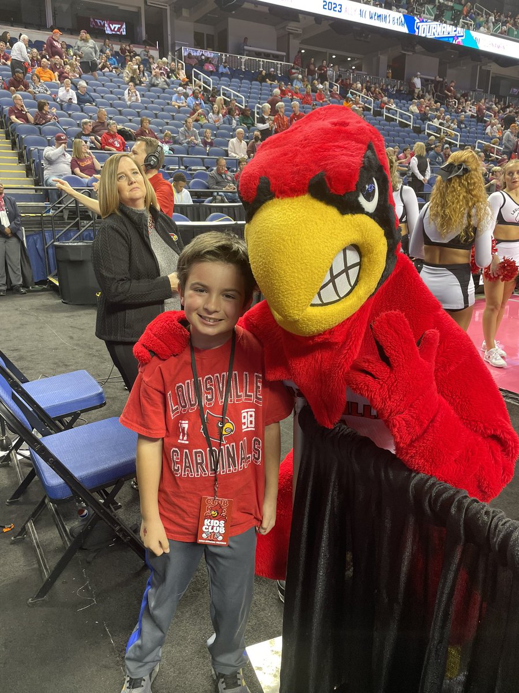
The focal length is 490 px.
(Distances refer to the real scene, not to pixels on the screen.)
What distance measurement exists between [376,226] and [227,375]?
1.90 ft

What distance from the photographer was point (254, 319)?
1029 mm

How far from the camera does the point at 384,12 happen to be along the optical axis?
2016 cm

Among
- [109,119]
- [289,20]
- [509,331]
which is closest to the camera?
[509,331]

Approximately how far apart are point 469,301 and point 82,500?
2.52 meters

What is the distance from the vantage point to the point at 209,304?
1033 mm

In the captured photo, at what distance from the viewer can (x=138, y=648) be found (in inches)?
52.4

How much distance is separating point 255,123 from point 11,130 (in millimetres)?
6557

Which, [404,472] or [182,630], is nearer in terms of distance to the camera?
[404,472]

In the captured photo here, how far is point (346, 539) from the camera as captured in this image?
849mm

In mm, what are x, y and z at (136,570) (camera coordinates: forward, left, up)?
(1971, 491, -894)

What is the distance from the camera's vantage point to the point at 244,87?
55.9 ft

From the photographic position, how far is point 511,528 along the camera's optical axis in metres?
0.58

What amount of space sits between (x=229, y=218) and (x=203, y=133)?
7373 millimetres

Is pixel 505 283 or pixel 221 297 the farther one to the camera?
pixel 505 283

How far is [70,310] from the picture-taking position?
6.02 meters

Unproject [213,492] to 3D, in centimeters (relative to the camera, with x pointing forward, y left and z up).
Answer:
(120, 11, -35)

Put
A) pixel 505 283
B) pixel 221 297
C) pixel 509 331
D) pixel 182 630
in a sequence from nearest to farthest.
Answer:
pixel 221 297 → pixel 182 630 → pixel 505 283 → pixel 509 331

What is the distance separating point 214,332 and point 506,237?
3.61 m

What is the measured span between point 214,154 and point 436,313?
11.3 metres

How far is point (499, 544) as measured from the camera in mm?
579

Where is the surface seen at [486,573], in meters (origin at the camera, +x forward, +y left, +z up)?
(0.62, -0.28, -0.28)

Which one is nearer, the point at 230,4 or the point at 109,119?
the point at 109,119
